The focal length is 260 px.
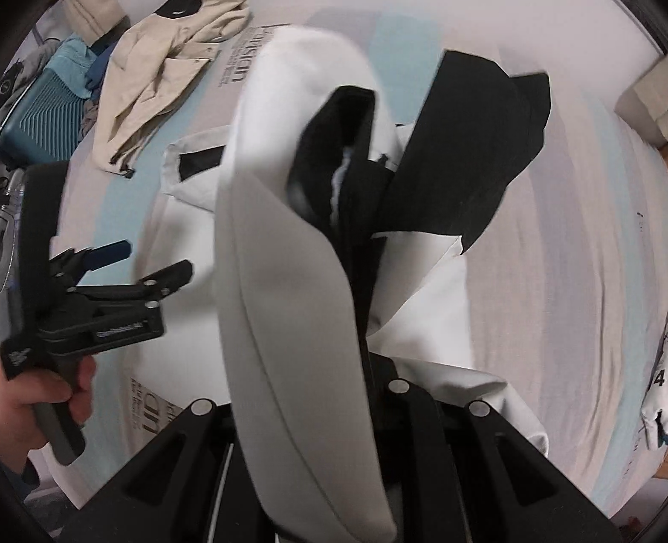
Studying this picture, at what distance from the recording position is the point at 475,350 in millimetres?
244

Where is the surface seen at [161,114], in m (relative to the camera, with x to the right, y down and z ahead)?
(-0.321, -0.286, 0.333)

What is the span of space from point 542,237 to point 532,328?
0.14m

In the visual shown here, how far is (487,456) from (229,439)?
7.1 cm

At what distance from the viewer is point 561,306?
0.844 ft

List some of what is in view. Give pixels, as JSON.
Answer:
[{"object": "teal ribbed suitcase", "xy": [41, 121]}, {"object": "crumpled beige jacket", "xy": [160, 74]}]

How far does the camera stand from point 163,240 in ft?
0.95

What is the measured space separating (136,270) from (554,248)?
601mm

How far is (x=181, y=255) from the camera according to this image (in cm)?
28.1

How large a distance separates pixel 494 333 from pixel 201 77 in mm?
642

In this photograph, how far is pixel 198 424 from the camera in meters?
0.06

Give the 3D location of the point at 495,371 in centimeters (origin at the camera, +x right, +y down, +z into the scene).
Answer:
(17.9, 11.2, 23.2)

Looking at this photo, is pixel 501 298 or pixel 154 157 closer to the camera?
pixel 501 298

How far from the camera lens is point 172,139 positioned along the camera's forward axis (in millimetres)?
336

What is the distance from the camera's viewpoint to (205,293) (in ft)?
0.88

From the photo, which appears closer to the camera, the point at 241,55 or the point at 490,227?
the point at 490,227

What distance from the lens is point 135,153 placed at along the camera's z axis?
1.068ft
